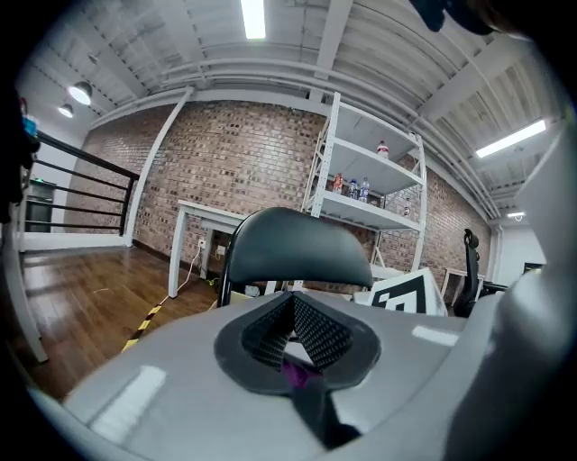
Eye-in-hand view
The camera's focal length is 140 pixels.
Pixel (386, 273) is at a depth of 84.6 centimetres.
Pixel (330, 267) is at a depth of 34.5 centimetres.
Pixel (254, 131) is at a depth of 144.7 centimetres.
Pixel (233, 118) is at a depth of 143.4 centimetres.
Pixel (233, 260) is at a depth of 23.1 centimetres.
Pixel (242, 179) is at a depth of 141.9 centimetres.
